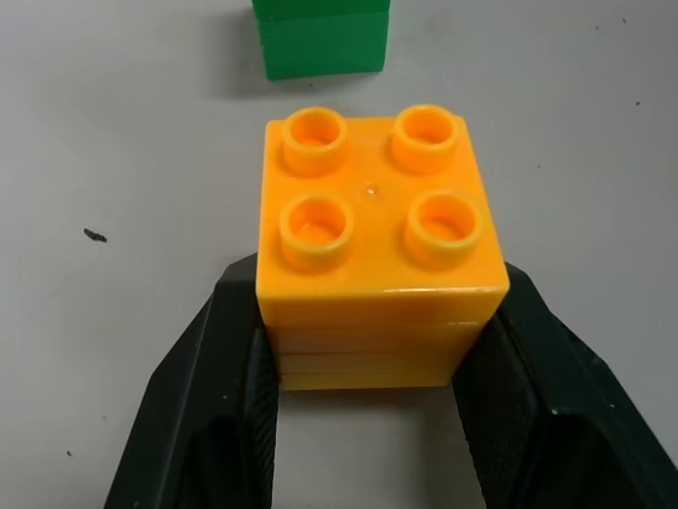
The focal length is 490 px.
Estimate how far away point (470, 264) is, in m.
0.07
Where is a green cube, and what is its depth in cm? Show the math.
Position in the image: (318, 0)
Edge pixels: (254, 9), (389, 9)
Size in the image = 389 - 254 = 135 px
True size: about 3.1 cm
Distance from the camera = focal length * true size / size in the image = 490 * 3.1 / 135 = 11.3 cm
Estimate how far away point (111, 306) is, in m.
0.10
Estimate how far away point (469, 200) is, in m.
0.07
